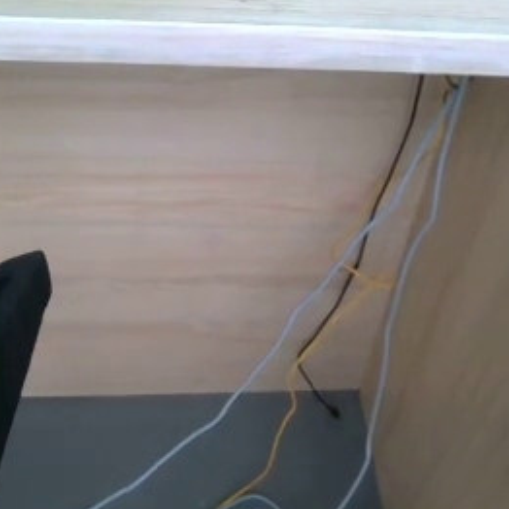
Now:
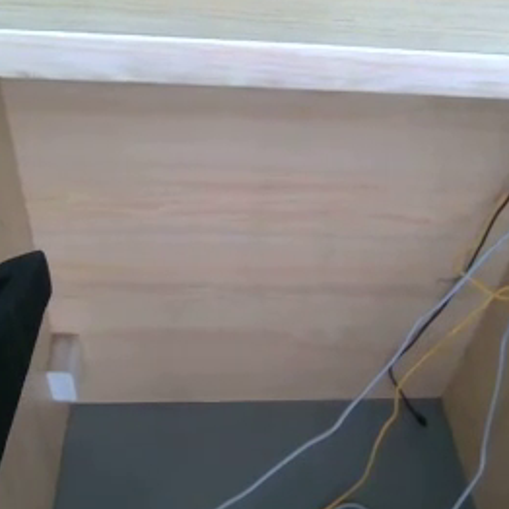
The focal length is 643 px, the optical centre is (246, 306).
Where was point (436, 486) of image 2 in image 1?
[341, 478]
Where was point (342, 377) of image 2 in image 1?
[253, 370]
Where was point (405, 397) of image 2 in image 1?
[314, 389]
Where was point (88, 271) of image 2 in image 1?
out of view
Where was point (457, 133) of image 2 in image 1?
[317, 120]
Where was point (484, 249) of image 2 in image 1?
[369, 238]
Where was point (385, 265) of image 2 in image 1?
[272, 255]
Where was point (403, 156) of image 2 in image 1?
[267, 144]
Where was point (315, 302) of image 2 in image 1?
[209, 293]
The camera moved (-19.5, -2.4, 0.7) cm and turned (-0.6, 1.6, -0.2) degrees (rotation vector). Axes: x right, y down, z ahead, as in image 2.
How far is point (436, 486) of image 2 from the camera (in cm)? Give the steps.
Same point in image 1: (341, 478)
Lens distortion: small
With the camera's turn undone = (341, 478) rotated by (0.6, -1.6, 0.2) degrees = (322, 470)
Shift in x = 322 − 436 = -114 px
Pixels from centre = 322 − 246 = 76 px
Depth = (focal length × move right − pixels from centre × move ahead) ÷ shift = (643 × (-19.5) − 76 × 0.7) ÷ (-114) = (-12538.5 − 53.2) ÷ (-114) = -12591.7 ÷ (-114) = 110.5 cm
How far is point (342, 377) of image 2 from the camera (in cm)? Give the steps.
Same point in image 1: (253, 370)
Lens distortion: small
With the camera's turn undone = (253, 370) rotated by (0.6, -1.6, 0.2) degrees = (235, 363)
Shift in x = 235 − 342 = -107 px
Pixels from centre = 235 − 246 = -11 px
Depth = (focal length × move right − pixels from centre × move ahead) ÷ shift = (643 × (-19.5) − (-11) × 0.7) ÷ (-107) = (-12538.5 − (-7.7)) ÷ (-107) = -12530.8 ÷ (-107) = 117.1 cm
